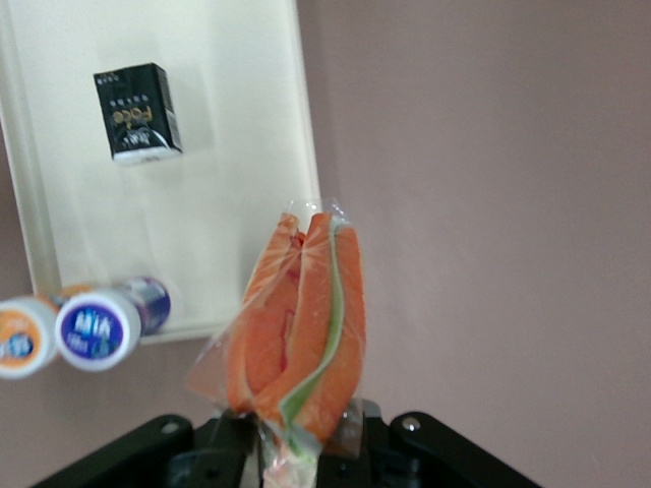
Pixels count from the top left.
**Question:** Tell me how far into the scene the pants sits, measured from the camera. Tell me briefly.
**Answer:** I can't spot any pants.

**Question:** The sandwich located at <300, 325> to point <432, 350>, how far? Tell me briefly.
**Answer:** About 11.0 in.

